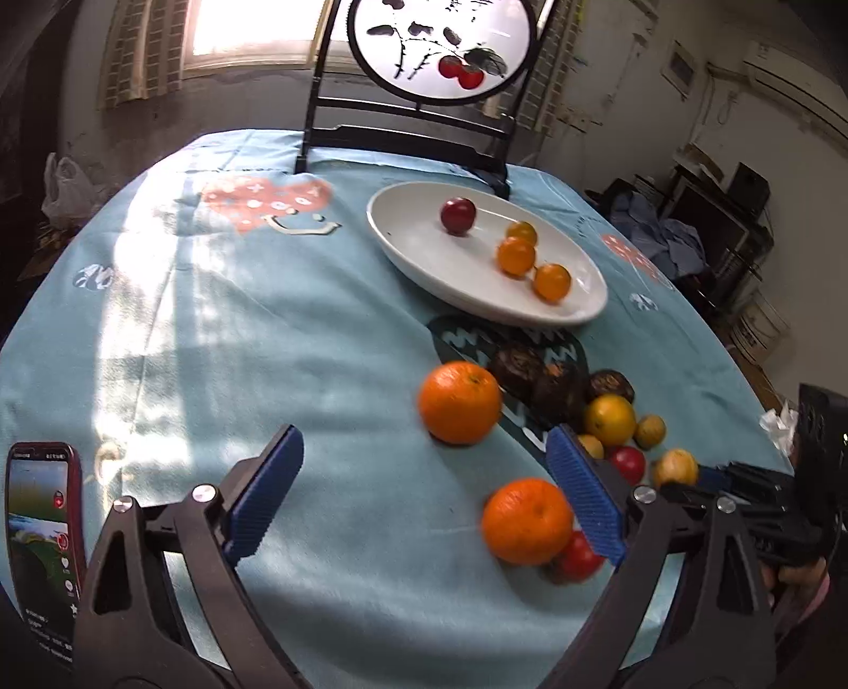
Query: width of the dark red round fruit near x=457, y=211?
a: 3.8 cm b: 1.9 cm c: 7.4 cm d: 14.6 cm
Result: a: 3.8 cm
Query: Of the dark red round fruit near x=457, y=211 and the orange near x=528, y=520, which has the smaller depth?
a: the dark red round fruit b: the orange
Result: b: the orange
